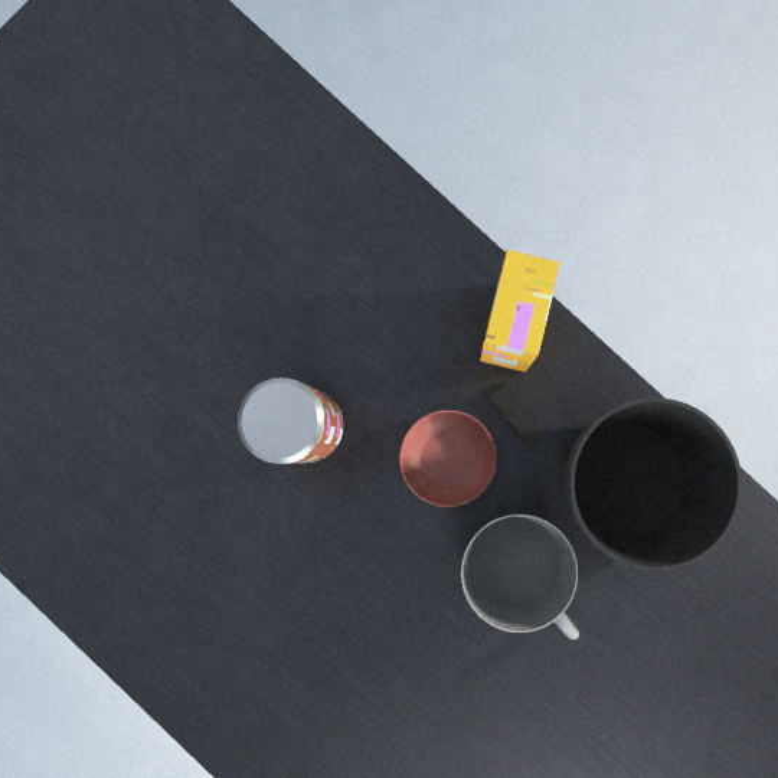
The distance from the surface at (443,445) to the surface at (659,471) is 20 cm.
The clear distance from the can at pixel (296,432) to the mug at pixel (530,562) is 14 cm.
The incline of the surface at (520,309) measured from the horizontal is 0°.
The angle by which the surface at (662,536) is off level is 77°.
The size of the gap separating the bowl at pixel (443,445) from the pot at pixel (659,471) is 6 cm.
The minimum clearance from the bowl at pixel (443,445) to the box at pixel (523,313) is 5 cm.
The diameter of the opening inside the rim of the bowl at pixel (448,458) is 8 cm.
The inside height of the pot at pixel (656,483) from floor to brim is 11 cm.
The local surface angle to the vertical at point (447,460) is 90°.
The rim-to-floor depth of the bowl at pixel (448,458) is 2 cm.
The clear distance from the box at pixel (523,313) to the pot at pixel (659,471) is 7 cm.
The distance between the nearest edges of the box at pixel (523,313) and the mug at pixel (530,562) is 12 cm.
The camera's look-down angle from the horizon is 84°.
